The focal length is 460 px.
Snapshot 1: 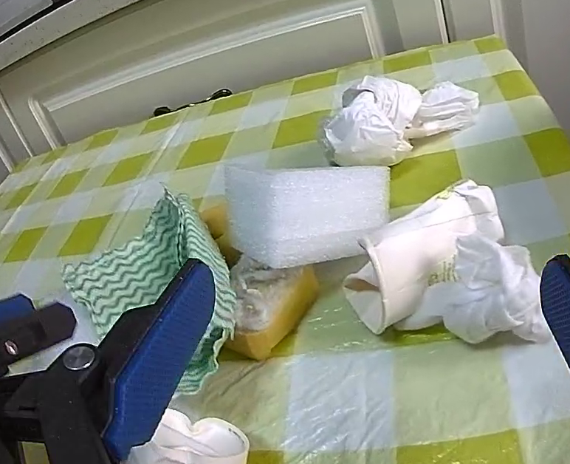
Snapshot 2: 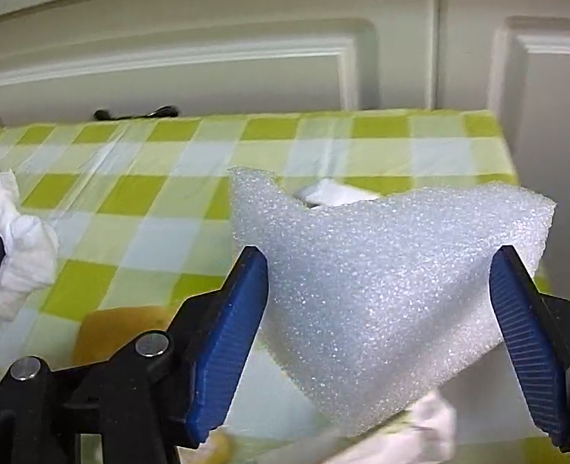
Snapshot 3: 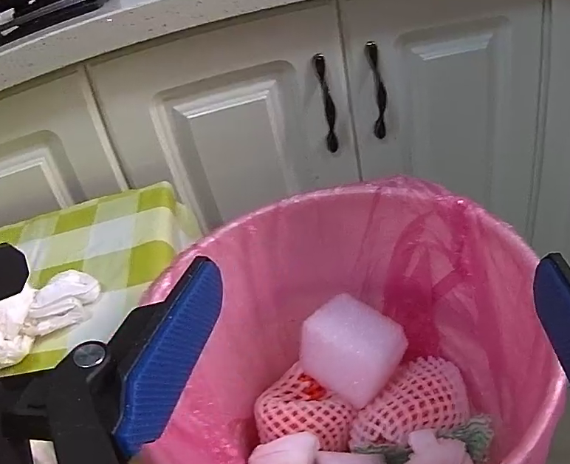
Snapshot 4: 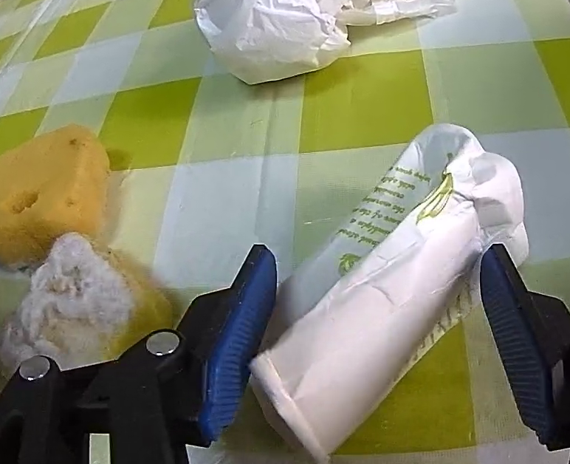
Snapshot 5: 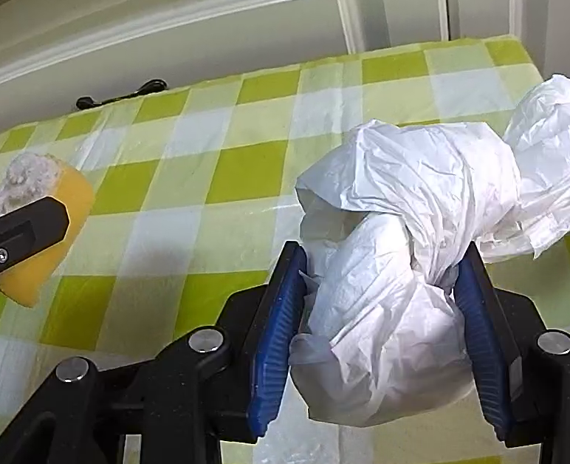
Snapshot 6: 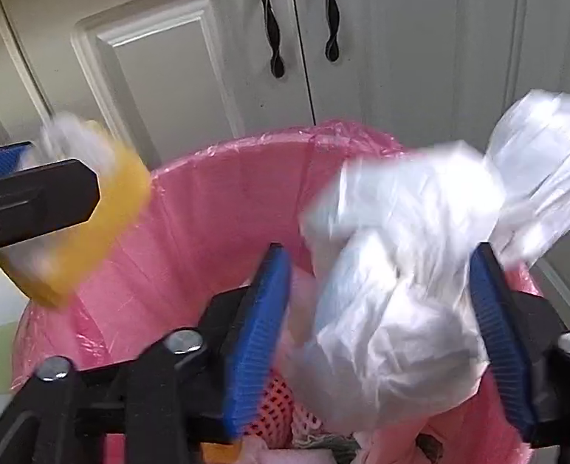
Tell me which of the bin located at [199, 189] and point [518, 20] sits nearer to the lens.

The bin located at [199, 189].

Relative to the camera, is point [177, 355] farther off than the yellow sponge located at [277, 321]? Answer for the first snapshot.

No.

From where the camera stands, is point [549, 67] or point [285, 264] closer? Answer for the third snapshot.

Point [285, 264].

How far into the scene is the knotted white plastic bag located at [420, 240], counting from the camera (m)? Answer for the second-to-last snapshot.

0.103 metres.

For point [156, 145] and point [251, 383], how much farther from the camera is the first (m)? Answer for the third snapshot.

0.161 metres.

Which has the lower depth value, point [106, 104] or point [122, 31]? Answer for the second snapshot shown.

Point [122, 31].

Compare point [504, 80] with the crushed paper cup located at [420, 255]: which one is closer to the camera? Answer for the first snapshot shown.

The crushed paper cup located at [420, 255].

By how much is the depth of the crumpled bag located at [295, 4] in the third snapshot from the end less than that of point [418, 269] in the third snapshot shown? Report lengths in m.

0.173 metres.

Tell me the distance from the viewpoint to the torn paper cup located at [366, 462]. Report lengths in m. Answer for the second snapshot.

0.181 metres.

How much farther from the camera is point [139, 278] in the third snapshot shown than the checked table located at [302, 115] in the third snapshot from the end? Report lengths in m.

0.207 metres.

